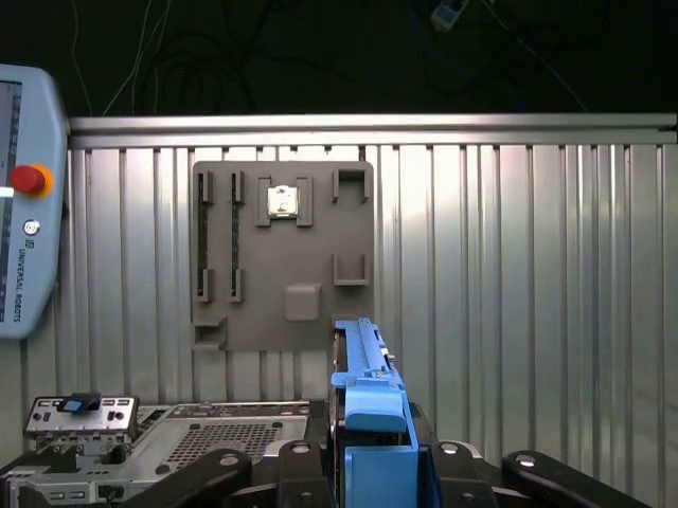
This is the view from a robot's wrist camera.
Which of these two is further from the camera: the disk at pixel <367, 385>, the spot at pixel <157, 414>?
The spot at pixel <157, 414>.
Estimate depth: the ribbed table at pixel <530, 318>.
Roughly 19.6 in.
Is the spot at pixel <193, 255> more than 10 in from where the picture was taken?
Yes.
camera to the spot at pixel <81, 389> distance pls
Roughly 19.1 in.
